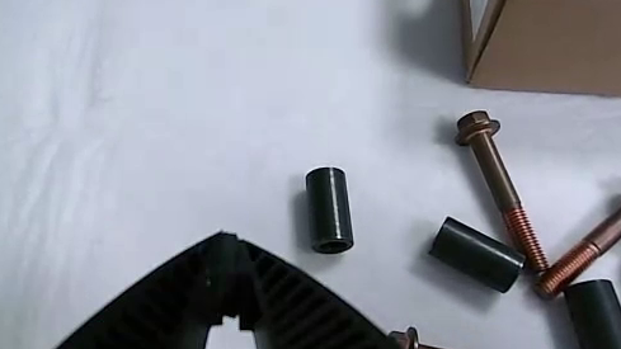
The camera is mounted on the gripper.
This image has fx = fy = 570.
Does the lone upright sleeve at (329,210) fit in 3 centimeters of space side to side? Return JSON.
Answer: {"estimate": true}
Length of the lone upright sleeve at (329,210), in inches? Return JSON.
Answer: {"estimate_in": 1.5}
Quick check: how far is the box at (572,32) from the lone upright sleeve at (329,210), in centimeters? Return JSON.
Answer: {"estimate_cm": 12.9}
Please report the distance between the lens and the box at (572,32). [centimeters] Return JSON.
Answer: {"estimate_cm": 24.7}
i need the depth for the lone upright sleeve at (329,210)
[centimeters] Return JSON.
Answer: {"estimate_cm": 24.7}
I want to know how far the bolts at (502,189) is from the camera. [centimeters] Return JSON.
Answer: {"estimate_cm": 25.1}
